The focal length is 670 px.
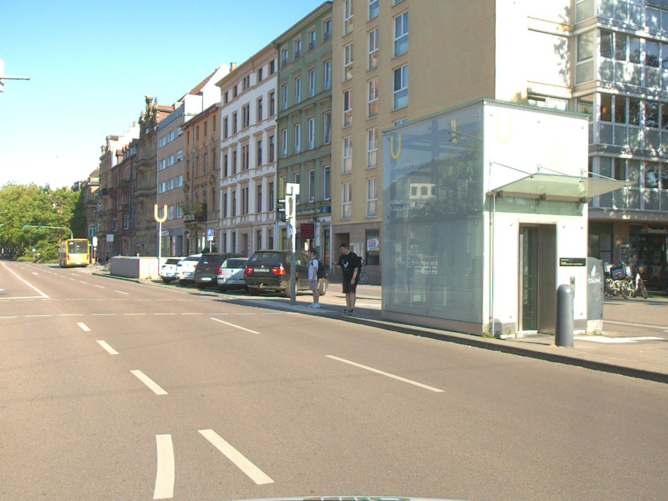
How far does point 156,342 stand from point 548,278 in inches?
305

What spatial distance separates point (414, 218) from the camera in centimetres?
1449

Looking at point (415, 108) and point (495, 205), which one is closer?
point (495, 205)

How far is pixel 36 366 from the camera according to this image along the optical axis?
8817 mm

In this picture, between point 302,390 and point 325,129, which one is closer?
point 302,390

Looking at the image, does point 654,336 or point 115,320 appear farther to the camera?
point 115,320

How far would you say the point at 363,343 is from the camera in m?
11.8

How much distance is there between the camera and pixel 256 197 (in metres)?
55.3

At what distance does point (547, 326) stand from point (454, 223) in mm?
2802

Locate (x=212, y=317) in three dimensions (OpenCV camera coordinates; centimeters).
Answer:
(-285, 150, 1581)

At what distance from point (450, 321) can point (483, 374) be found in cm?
447

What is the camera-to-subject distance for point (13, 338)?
37.6 ft

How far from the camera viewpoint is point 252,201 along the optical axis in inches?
2198

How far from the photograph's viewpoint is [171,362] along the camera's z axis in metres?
9.30

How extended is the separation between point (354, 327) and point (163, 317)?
4.50 metres

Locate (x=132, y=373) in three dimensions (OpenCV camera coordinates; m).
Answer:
(-2.49, 1.45, 8.30)

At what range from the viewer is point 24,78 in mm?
17609

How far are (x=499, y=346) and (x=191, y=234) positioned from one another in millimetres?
62405

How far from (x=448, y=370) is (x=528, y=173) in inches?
209

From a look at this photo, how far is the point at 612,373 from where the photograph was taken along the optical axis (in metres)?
9.30

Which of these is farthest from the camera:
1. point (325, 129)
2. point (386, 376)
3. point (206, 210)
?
point (206, 210)

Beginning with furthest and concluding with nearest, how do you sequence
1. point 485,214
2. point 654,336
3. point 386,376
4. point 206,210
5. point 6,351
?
point 206,210 → point 654,336 → point 485,214 → point 6,351 → point 386,376

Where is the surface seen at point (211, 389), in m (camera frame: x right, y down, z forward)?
(-1.36, 1.46, 7.41)
